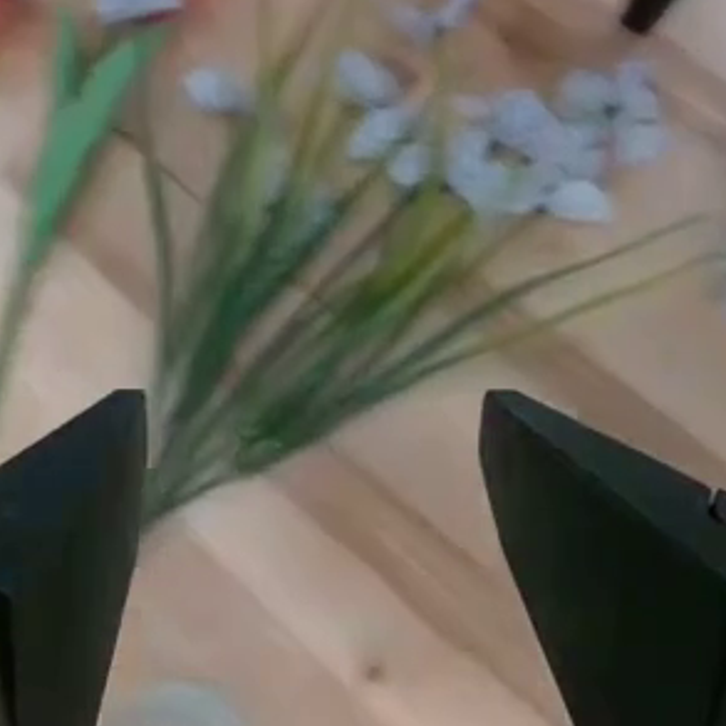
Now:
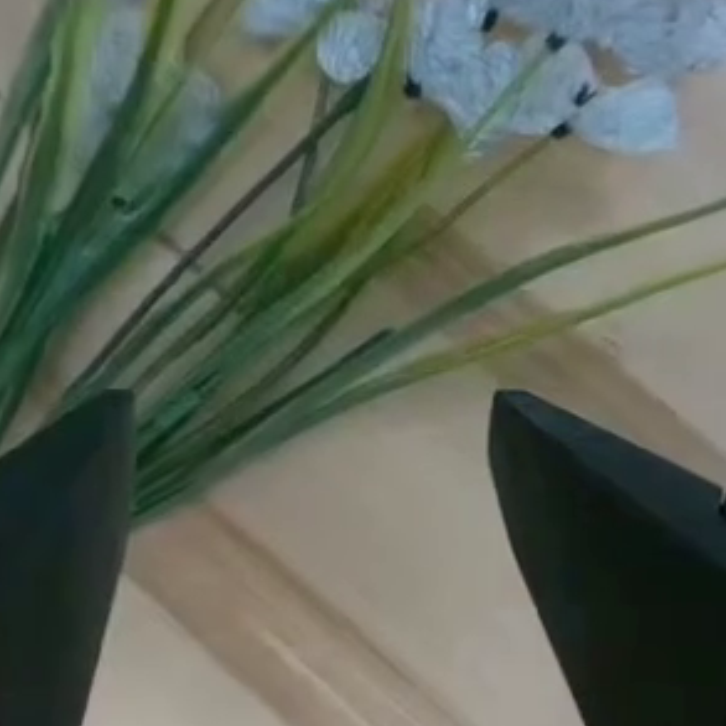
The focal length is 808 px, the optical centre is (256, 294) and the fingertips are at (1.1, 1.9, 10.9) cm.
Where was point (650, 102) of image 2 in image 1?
[593, 190]
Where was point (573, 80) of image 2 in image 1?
[544, 180]
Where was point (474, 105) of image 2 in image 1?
[484, 197]
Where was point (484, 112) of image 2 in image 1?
[490, 201]
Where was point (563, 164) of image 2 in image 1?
[541, 229]
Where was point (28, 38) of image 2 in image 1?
[218, 166]
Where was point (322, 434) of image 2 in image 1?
[400, 398]
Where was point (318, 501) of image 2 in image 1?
[399, 442]
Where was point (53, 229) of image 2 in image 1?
[233, 277]
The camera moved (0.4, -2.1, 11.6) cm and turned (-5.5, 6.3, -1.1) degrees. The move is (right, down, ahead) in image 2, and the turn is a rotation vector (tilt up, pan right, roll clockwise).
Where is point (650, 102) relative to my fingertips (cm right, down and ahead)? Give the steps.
Same point in image 1: (593, 190)
Lens distortion: small
Without the rotation = (593, 190) rotated by (5.5, -6.3, 1.1) degrees = (500, 121)
Parallax in x = 500 - 650 = -150 px
Pixels from centre = 500 - 256 = 244 px
Depth = (focal length * move right - pixels from centre * move ahead) / parallax = (808 * 0.4 - 244 * 11.6) / (-150) = (323.2 - 2830.4) / (-150) = -2507.2 / (-150) = 16.7 cm
Right of the camera = (x - centre x) * depth / focal length = (650 - 256) * 16.7 / 808 = 8.1 cm
Down from the camera = (y - centre y) * depth / focal length = (102 - 294) * 16.7 / 808 = -4.0 cm
From the fingertips = (right, down, depth) - fingertips = (8.1, -4.0, 16.7) - (1.1, 1.9, 10.9) = (7.0, -5.9, 5.8) cm
Between the fingers? no
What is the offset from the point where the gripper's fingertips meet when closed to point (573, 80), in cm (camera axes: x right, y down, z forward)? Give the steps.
Same point in image 1: (544, 180)
Lens distortion: small
Without the rotation = (544, 180) rotated by (5.5, -6.3, 1.1) degrees = (454, 109)
Parallax in x = 454 - 573 = -119 px
Pixels from centre = 454 - 256 = 198 px
Depth = (focal length * move right - pixels from centre * move ahead) / parallax = (808 * 0.4 - 198 * 11.6) / (-119) = (323.2 - 2296.8) / (-119) = -1973.6 / (-119) = 16.6 cm
Right of the camera = (x - centre x) * depth / focal length = (573 - 256) * 16.6 / 808 = 6.5 cm
Down from the camera = (y - centre y) * depth / focal length = (80 - 294) * 16.6 / 808 = -4.4 cm
From the fingertips = (right, down, depth) - fingertips = (6.5, -4.4, 16.6) - (1.1, 1.9, 10.9) = (5.4, -6.3, 5.7) cm
Between the fingers? no
